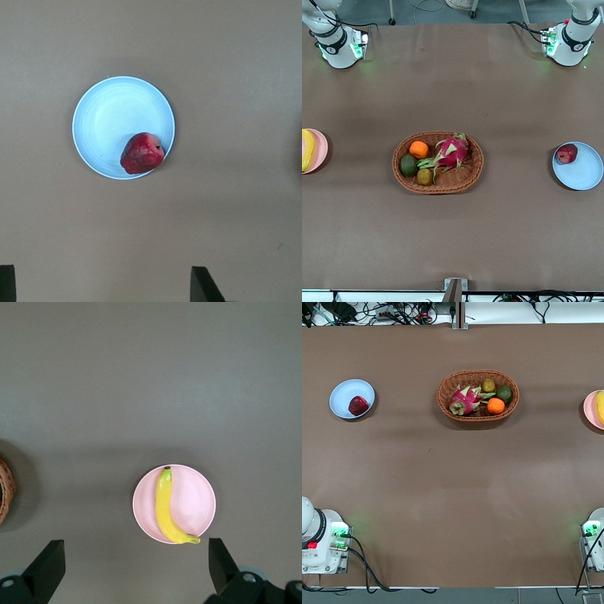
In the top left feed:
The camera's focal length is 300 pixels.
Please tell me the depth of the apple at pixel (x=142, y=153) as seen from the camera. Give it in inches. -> 21.3 inches
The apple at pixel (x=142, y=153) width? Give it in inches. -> 3.3 inches
